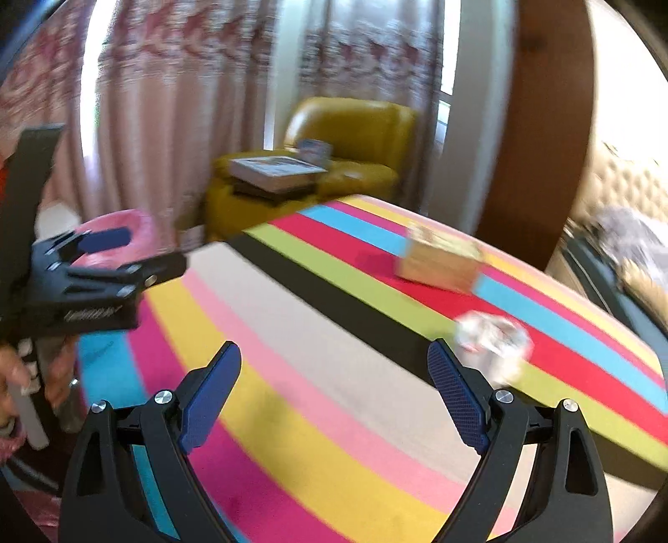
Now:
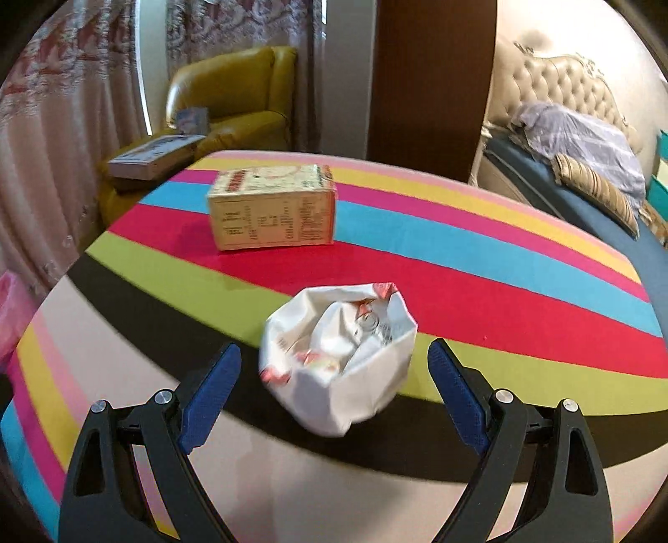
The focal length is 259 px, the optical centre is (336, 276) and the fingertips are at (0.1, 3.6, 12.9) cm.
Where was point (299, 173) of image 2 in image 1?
[464, 244]
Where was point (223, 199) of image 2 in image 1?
[423, 245]
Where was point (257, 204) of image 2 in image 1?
[440, 256]
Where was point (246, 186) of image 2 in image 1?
[435, 241]
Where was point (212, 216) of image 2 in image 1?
[407, 253]
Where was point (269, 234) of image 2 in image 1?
[436, 277]
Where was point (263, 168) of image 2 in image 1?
[438, 232]
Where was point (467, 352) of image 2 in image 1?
[544, 382]
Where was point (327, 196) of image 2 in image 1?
[481, 266]
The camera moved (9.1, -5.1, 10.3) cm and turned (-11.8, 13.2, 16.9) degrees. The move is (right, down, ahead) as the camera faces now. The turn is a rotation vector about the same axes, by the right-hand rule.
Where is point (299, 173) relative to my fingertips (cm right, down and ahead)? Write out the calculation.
Same point in image 1: (464, 244)
Lens distortion: too large to triangulate
Depth: about 19.6 cm
Right of the camera: about -3.0 cm
Down from the camera: about -8.4 cm
Offset = (right, down, depth) - fingertips = (-3.0, -8.4, 19.6) - (0.1, 3.6, 12.9) = (-3.1, -12.0, 6.7) cm
Between the fingers? no
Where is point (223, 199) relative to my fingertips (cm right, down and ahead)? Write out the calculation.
Same point in image 1: (423, 245)
Lens distortion: too large to triangulate
Depth: about 17.1 cm
Right of the camera: about -8.3 cm
Down from the camera: about -5.7 cm
Offset = (right, down, depth) - fingertips = (-8.3, -5.7, 17.1) - (0.1, 3.6, 12.9) = (-8.4, -9.3, 4.2) cm
Between the fingers? no
